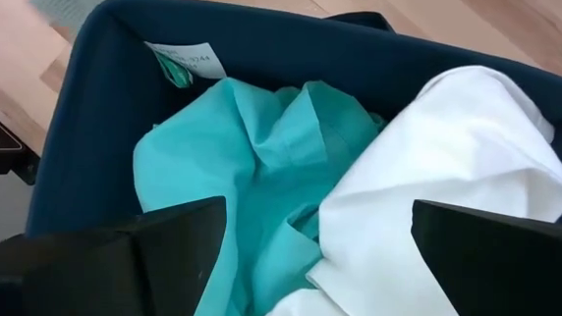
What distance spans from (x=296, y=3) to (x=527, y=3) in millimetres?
207

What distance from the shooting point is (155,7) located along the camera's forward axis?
16.4 cm

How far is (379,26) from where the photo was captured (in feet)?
0.633

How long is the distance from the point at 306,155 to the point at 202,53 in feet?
0.295

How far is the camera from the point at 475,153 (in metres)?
0.127

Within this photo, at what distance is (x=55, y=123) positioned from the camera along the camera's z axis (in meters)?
0.157

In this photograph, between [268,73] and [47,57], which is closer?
[268,73]

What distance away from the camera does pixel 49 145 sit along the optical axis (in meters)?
0.156

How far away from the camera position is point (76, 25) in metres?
0.300

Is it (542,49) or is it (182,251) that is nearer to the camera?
(182,251)

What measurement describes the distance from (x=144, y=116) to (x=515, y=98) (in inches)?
8.18

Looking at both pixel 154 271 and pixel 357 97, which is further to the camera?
pixel 357 97

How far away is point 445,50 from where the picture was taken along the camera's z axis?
15.0cm

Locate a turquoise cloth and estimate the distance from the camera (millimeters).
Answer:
(259, 156), 192 millimeters

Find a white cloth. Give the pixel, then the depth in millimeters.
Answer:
(457, 166), 128 millimeters

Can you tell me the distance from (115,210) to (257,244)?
0.090 meters

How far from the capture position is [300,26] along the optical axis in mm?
161

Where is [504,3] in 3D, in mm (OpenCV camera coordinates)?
(201, -139, 277)

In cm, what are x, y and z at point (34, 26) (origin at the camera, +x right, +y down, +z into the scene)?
(-23.3, -12.4, 30.5)
